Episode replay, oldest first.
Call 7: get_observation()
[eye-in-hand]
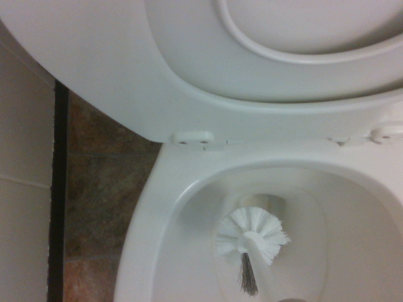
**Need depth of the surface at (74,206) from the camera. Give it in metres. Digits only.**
0.805

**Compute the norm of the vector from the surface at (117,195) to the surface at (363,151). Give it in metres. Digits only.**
0.540

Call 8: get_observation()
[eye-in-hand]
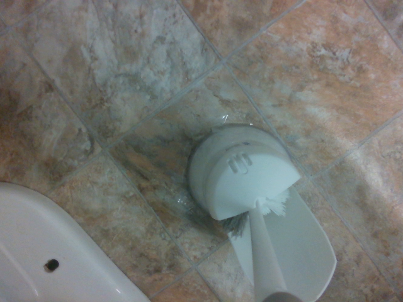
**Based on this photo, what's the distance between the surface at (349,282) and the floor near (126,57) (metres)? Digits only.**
0.352

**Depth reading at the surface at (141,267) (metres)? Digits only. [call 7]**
0.400

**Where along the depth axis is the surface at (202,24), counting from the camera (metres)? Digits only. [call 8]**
0.406

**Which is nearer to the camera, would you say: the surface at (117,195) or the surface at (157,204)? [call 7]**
surface at (157,204)

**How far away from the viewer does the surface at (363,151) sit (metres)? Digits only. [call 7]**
0.412

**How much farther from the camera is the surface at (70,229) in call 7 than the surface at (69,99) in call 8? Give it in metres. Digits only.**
0.391

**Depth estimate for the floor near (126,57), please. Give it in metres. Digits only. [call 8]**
0.405

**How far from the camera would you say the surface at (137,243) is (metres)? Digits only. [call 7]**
0.403

